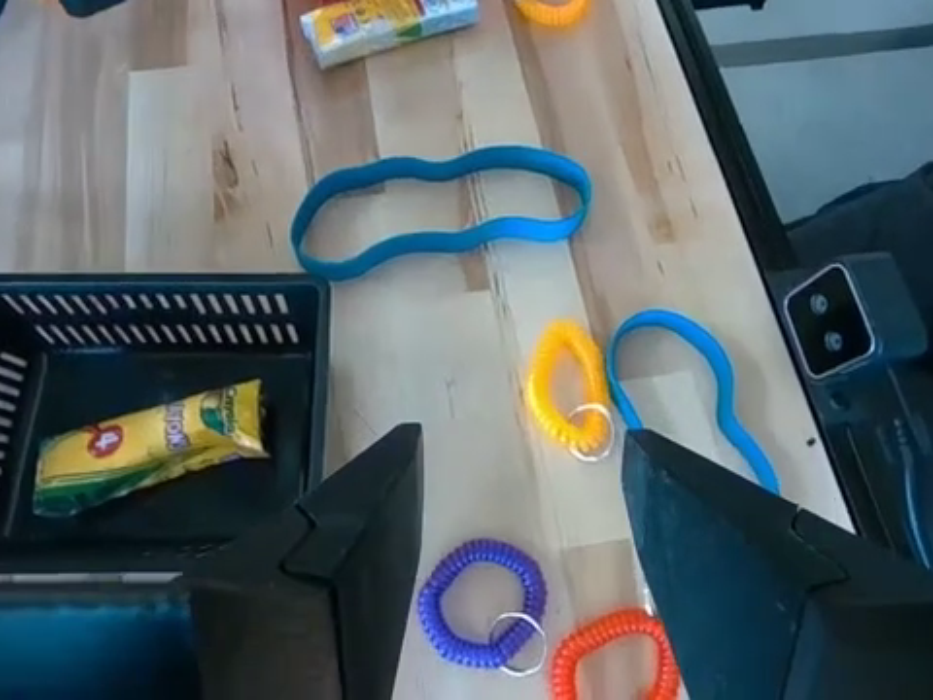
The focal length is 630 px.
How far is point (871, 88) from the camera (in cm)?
146.2
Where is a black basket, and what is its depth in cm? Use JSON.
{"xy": [49, 352], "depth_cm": 28.6}
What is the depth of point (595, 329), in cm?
30.7
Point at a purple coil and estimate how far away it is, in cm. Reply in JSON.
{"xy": [473, 654], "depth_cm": 24.9}
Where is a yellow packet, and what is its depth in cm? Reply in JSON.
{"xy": [140, 448], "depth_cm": 24.8}
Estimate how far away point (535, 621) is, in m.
0.256
